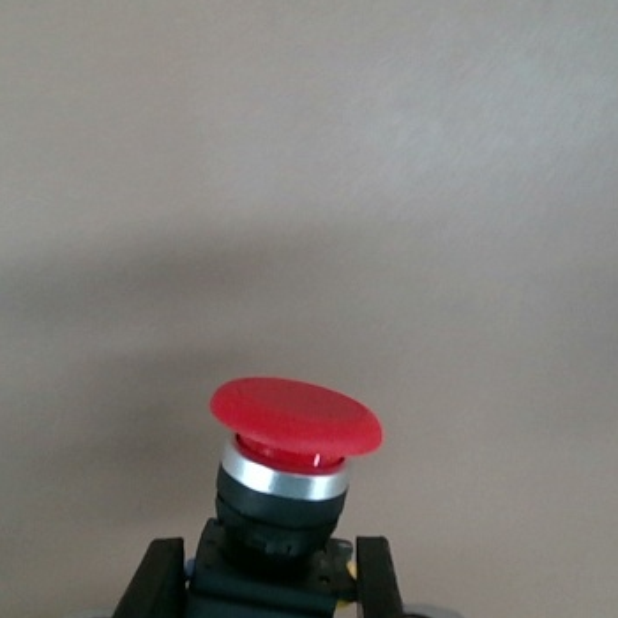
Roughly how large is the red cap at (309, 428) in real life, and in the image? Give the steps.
Physical span ≈ 3.8 cm
Edge pixels: (211, 409), (380, 443)
Apparent span = √((380 − 211)² + (443 − 409)²) = 172 px
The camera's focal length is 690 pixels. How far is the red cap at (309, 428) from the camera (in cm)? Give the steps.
Distance = focal length × physical span ÷ apparent span = 690 × 3.8 ÷ 172 = 15.2 cm
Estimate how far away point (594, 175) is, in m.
0.299
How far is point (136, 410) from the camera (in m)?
0.326
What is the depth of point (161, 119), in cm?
29.9
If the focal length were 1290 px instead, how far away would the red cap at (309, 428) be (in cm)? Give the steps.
Distance = focal length × physical span ÷ apparent span = 1290 × 3.8 ÷ 172 = 28.5 cm
